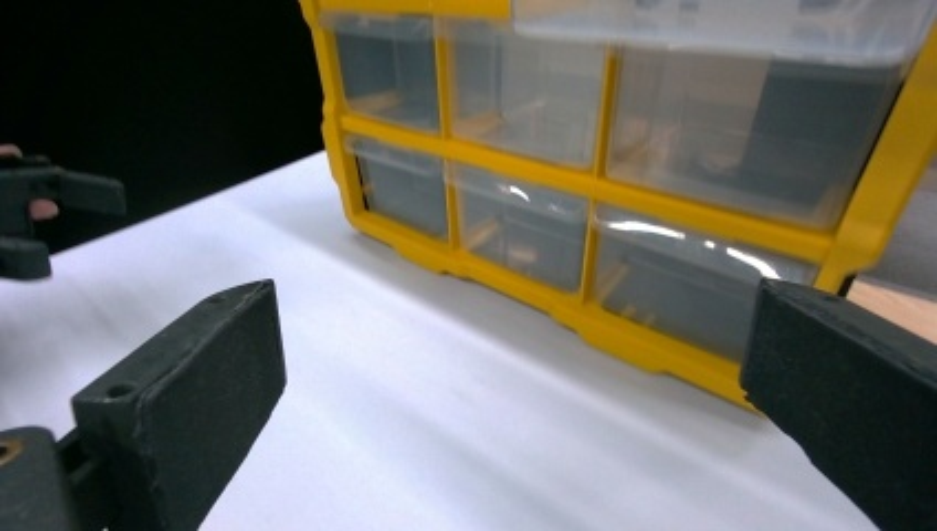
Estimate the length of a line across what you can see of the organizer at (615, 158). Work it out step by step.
Physical size ≈ 39.9 cm
Edges: (343, 203), (902, 203)
Size in the image = 902 − 343 = 559 px
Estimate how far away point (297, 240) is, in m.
0.481
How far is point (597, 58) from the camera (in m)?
0.255
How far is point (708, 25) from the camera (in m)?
0.200
